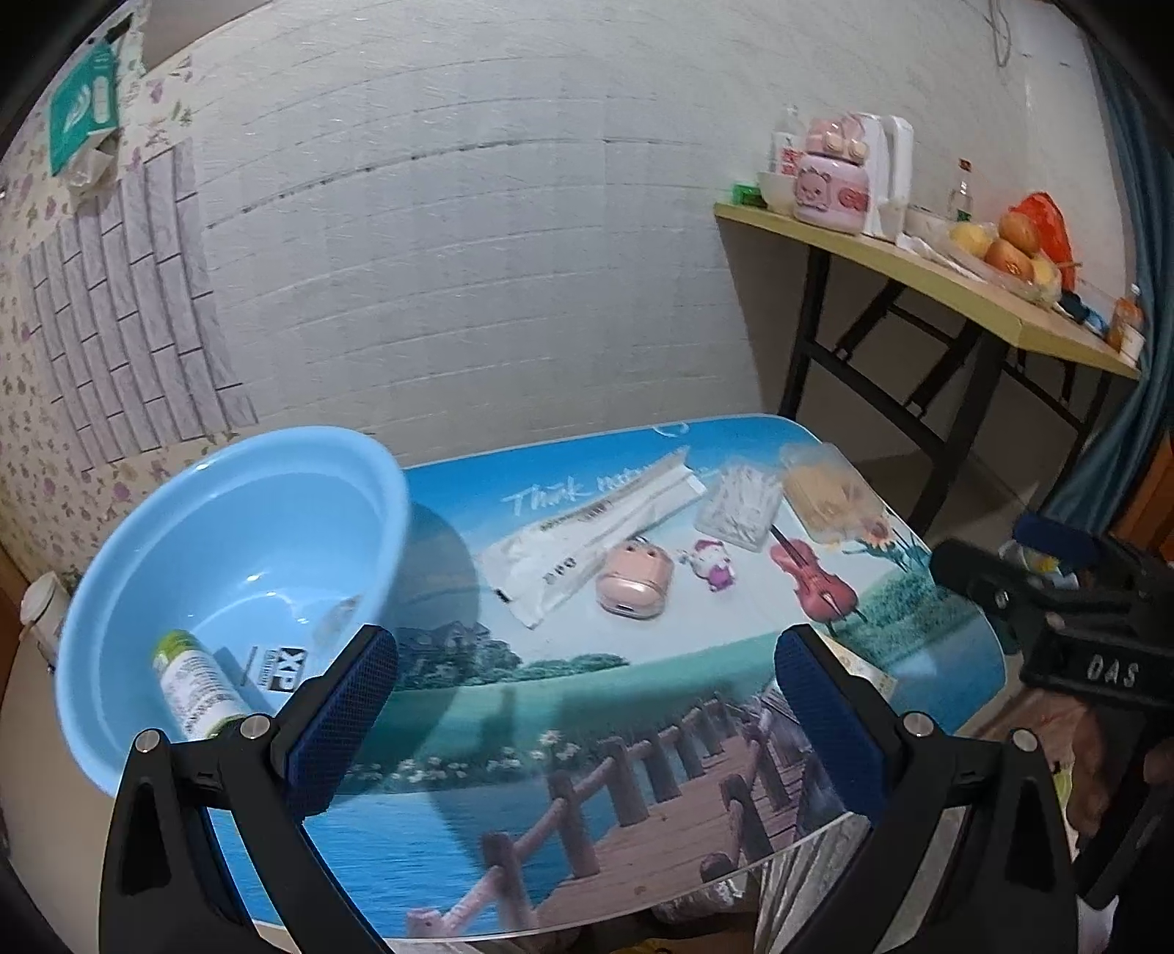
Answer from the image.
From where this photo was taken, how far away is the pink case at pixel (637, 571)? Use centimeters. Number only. 25.4
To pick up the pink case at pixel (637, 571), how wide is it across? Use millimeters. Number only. 39
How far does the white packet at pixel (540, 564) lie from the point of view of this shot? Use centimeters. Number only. 27.0
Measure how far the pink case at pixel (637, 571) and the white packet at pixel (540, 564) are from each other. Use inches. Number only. 2.3
